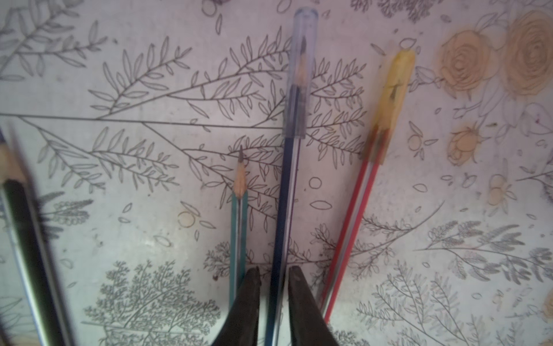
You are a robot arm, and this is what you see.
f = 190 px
Wrist-cam up/down from the tool axis toward the dark blue pencil @ 287,195: Up
axial distance tip to the dark blue pencil @ 287,195: 0.6 inches
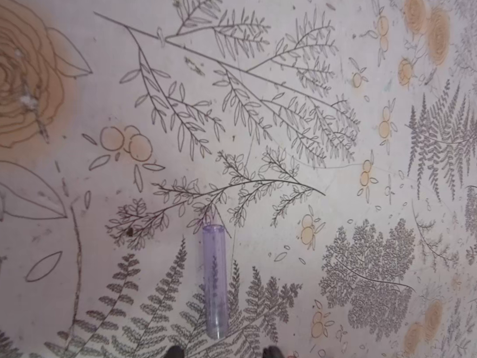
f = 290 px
axial distance tip to the loose cap: 1.5 inches
